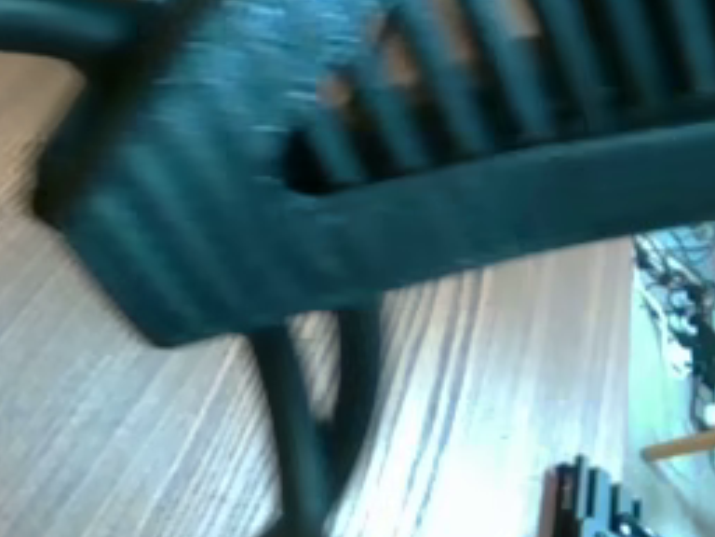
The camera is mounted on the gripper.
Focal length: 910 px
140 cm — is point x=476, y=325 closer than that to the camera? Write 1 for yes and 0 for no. 1
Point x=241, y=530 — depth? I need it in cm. 41.4 cm.
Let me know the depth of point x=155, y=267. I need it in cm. Somewhere near 6.5 cm.
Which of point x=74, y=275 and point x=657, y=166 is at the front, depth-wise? Point x=657, y=166 is nearer the lens.
